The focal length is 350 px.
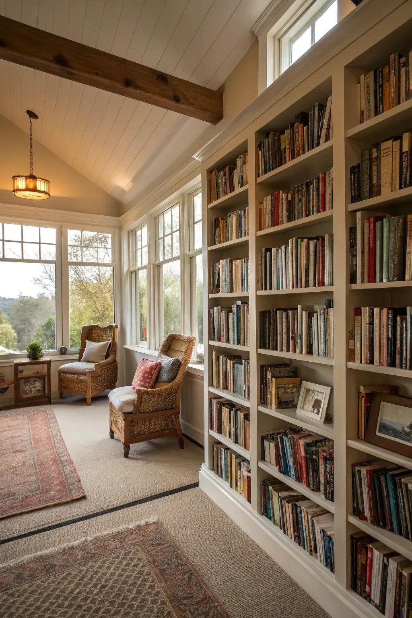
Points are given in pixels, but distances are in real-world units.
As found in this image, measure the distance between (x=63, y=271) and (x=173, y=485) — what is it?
3.92 m

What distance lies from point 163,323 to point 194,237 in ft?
4.19

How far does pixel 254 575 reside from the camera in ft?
5.70

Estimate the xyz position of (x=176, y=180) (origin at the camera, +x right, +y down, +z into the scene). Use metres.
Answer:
(-0.32, -1.37, 3.79)

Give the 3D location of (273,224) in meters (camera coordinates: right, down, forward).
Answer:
(0.37, -0.46, 1.93)

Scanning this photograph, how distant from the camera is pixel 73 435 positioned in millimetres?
3689

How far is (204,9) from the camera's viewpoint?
2287 mm

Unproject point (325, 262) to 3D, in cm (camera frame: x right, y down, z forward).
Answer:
(54, -21, 160)

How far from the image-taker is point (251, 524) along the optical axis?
202cm

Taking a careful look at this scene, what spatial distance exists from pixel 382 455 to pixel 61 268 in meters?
5.19

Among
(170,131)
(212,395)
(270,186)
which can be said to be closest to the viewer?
(270,186)

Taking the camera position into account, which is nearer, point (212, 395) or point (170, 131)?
point (212, 395)

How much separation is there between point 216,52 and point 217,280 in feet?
5.38

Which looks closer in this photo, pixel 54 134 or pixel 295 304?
pixel 295 304

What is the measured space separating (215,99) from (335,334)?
7.52ft

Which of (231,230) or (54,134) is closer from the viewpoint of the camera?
(231,230)

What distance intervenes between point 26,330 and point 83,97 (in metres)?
3.26

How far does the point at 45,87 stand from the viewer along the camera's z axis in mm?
3895

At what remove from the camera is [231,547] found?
1.95 metres

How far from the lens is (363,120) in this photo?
1.43 m

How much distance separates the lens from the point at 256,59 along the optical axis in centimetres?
237

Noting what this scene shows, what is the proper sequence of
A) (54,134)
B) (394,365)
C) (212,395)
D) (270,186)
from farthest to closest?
(54,134)
(212,395)
(270,186)
(394,365)

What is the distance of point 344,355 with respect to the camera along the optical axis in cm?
143
